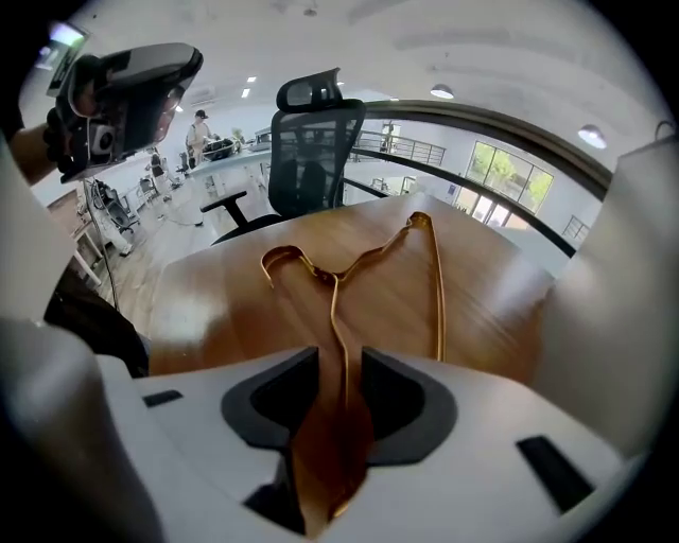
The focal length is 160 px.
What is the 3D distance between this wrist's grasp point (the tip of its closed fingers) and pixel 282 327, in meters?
0.044

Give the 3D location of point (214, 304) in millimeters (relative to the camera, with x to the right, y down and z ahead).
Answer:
(-125, 37, 136)

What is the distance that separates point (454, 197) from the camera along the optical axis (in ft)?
19.346

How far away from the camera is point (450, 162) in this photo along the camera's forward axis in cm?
503.6

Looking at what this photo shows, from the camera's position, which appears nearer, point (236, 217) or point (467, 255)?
point (467, 255)

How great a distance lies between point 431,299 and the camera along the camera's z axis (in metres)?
0.149

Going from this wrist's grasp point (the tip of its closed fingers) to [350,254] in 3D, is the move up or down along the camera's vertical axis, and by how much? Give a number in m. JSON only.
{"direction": "up", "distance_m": 0.071}

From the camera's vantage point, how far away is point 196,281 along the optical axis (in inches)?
6.14

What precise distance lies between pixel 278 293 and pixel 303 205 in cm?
65.9

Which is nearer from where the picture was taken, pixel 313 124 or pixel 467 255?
pixel 467 255

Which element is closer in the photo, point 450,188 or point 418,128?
point 418,128

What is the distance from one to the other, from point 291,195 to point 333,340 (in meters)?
0.783

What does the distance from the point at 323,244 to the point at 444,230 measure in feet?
0.716

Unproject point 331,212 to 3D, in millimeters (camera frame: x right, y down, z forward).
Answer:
(-12, -101, 276)

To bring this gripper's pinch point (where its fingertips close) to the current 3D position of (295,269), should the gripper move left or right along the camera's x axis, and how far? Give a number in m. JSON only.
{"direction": "left", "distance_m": 0.041}

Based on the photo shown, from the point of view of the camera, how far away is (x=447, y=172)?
43.1 cm

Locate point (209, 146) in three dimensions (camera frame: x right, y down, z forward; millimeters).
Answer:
(-1144, -1085, 967)

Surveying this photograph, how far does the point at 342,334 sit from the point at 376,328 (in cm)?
2.9

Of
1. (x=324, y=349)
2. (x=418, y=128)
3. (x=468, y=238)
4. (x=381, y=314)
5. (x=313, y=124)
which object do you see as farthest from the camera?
(x=418, y=128)

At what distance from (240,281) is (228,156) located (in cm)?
166.1

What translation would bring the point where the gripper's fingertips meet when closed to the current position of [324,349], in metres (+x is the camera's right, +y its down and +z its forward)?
(-0.004, 0.008, 0.007)

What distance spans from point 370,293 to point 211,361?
0.154m

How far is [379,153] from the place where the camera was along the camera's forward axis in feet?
2.032

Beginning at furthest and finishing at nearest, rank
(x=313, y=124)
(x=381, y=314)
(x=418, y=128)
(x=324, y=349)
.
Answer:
(x=418, y=128) → (x=313, y=124) → (x=381, y=314) → (x=324, y=349)

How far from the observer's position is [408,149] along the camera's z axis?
171.10 inches

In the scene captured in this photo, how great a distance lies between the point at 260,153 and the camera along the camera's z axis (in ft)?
3.373

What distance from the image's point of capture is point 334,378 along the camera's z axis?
0.099 metres
